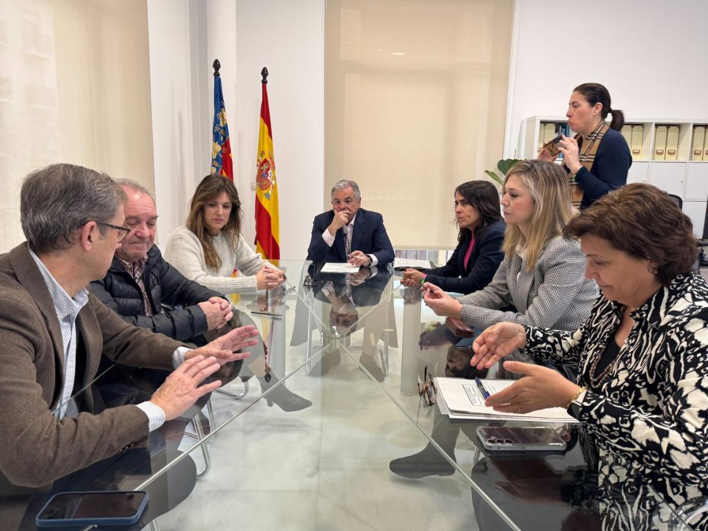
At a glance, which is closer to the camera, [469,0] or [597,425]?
[597,425]

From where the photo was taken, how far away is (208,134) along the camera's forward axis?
550 cm

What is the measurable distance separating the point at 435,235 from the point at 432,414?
4.60 meters

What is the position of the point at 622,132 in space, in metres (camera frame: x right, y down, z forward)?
(2.79, -1.38, 5.29)

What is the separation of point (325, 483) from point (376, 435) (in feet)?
0.79

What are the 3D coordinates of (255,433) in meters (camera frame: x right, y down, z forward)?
(-0.30, 0.52, 1.56)

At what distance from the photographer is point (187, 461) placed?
1178 mm

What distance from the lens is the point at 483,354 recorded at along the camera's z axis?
170 cm

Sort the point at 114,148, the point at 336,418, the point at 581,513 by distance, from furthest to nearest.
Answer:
the point at 114,148, the point at 336,418, the point at 581,513

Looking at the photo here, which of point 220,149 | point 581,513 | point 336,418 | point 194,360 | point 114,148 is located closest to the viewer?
point 581,513

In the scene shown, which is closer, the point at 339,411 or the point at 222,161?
the point at 339,411

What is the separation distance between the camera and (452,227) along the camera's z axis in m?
5.79

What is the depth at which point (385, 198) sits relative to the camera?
5747mm

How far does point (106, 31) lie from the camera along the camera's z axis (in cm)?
357

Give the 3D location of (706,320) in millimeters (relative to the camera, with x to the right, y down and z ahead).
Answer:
(743, 117, 1077)

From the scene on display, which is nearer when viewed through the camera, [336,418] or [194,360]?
[194,360]

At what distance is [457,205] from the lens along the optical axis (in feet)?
10.1

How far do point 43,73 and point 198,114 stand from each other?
2.46 meters

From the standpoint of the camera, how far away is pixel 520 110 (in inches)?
217

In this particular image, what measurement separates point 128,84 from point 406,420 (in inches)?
140

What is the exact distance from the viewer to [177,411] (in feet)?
4.03

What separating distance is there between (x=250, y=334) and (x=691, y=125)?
5253 mm

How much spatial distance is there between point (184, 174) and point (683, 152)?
5073 millimetres
